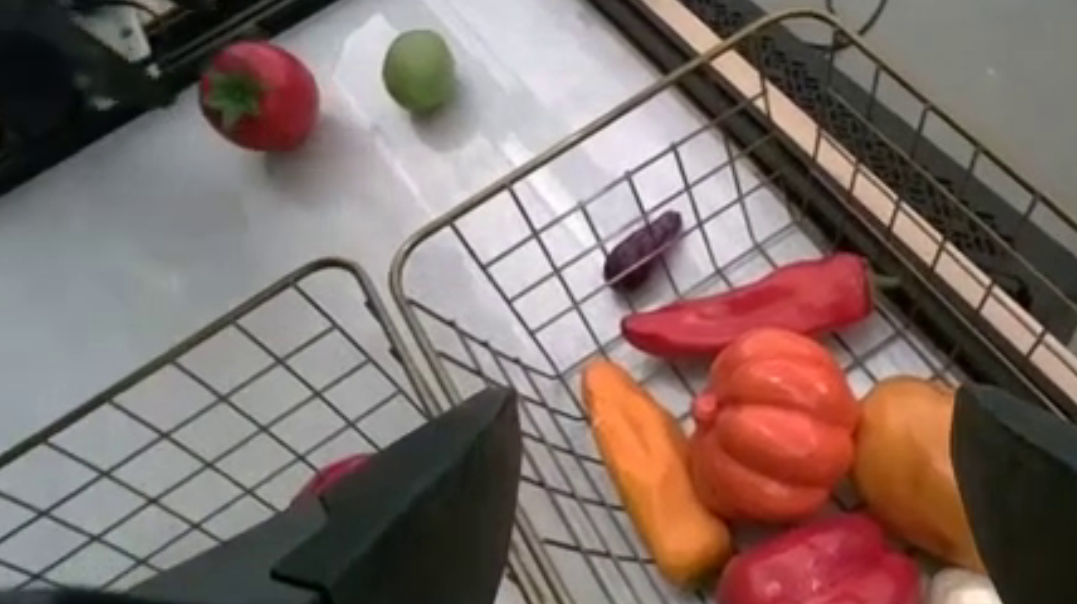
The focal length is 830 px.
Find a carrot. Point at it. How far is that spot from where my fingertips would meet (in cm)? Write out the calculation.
Where the fingertips would meet: pixel (743, 428), depth ≈ 10.9 cm
Carrot: pixel (683, 532), depth ≈ 35.5 cm
Ahead = object depth − fingertip depth = 35.5 − 10.9 = 24.6 cm
Right of the fingertips ≈ -0.2 cm
Down from the fingertips ≈ 8.7 cm
Distance = √(ahead² + right² + down²) = √(24.6² + (-0.2)² + 8.7²) = 26.1 cm
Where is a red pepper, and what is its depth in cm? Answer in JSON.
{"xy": [816, 587], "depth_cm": 30.7}
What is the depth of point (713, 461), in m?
0.343
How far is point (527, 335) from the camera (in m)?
0.456
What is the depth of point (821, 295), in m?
0.391
